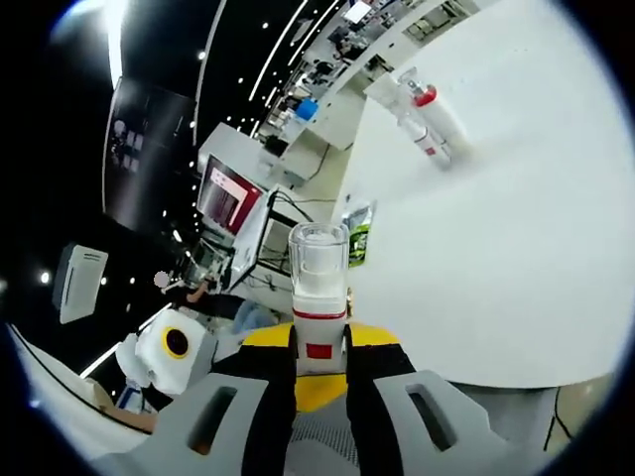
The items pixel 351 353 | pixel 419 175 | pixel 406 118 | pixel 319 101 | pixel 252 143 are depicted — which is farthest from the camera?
pixel 252 143

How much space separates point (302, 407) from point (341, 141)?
3237 millimetres

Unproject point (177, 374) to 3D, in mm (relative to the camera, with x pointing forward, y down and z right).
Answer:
(104, 106, -108)

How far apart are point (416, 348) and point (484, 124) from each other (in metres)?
0.383

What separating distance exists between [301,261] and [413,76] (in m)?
0.293

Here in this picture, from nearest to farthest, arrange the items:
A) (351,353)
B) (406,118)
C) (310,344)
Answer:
(351,353) < (310,344) < (406,118)

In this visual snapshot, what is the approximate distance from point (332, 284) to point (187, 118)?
0.620m

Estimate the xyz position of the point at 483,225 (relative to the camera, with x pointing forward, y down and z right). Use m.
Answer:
(0.212, -0.011, 0.213)

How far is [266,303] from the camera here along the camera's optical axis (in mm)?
1840

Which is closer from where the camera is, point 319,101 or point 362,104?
point 362,104

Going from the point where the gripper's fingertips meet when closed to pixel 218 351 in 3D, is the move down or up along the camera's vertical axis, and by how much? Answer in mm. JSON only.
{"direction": "down", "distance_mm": 55}

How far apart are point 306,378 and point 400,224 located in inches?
12.32

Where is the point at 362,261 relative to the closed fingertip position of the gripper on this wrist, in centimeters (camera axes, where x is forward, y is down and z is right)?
(28.0, -0.1, 7.4)

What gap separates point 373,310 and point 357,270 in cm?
10.3

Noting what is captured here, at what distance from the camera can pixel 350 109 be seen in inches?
95.30

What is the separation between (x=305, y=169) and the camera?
381.8 cm

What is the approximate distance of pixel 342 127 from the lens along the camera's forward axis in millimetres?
2700

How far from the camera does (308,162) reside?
3.785 m

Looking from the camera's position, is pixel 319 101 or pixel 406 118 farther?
pixel 319 101

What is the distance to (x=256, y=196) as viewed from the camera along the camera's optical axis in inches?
25.03

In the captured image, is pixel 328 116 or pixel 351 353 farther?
pixel 328 116

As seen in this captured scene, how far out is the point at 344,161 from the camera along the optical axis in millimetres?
2922

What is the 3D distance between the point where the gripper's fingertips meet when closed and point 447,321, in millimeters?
170

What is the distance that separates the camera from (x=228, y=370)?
62 mm

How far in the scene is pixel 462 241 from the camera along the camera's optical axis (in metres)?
0.234

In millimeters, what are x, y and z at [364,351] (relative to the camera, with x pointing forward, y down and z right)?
(79, 51, 19)

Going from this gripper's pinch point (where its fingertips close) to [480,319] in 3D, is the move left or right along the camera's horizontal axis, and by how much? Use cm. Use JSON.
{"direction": "right", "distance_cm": 16.7}
